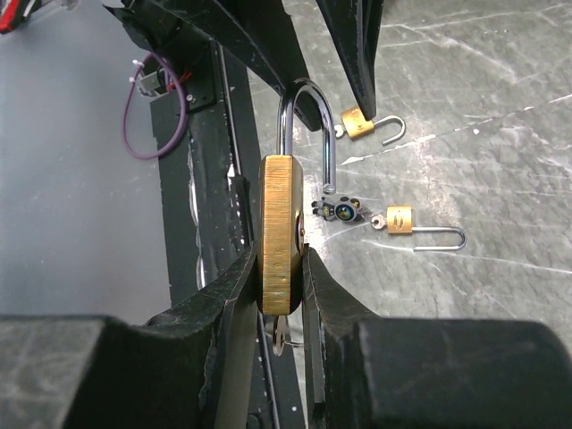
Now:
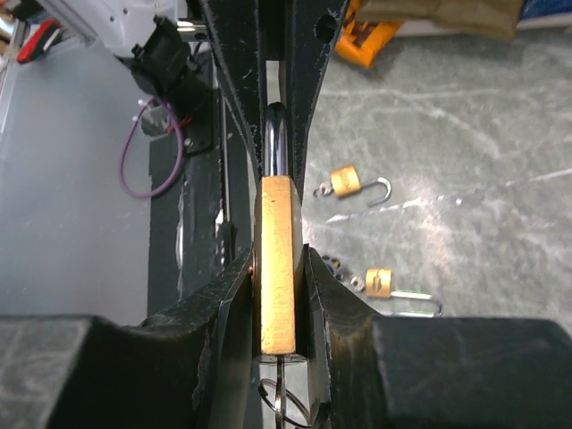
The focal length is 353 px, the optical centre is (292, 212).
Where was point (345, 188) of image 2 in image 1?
[358, 128]
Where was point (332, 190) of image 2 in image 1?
[344, 132]
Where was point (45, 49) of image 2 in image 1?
[25, 16]
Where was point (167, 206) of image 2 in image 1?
[176, 164]
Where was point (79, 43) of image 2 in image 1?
[61, 6]
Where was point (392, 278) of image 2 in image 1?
[413, 213]
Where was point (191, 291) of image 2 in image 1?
[210, 246]
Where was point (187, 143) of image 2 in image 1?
[189, 99]
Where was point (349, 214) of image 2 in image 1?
[363, 155]
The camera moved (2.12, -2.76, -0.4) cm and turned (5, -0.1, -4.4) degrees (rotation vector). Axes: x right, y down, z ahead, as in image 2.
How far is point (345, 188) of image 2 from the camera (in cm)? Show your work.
Match in image 1: (358, 128)
Lens distortion: small
With the camera's turn undone = (358, 128) rotated by (-5, 0.1, 4.4) degrees = (363, 165)
Shift in y = 165 − 188 = -23 px
Pixels from centre = 165 − 212 = -47 px
Depth = (focal length × move down − pixels from centre × move ahead) / shift = (353 × (-2.76) − (-47) × (-0.4)) / (-23) = (-974.28 − 18.8) / (-23) = -993.08 / (-23) = 43.2 cm
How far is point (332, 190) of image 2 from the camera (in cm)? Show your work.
Match in image 1: (344, 132)
Lens distortion: small
With the camera's turn undone = (344, 132) rotated by (-5, 0.1, 4.4) degrees = (349, 168)
Shift in y = 168 − 190 = -22 px
Pixels from centre = 168 − 212 = -44 px
Depth = (focal length × move down − pixels from centre × move ahead) / shift = (353 × (-2.76) − (-44) × (-0.4)) / (-22) = (-974.28 − 17.6) / (-22) = -991.88 / (-22) = 45.1 cm
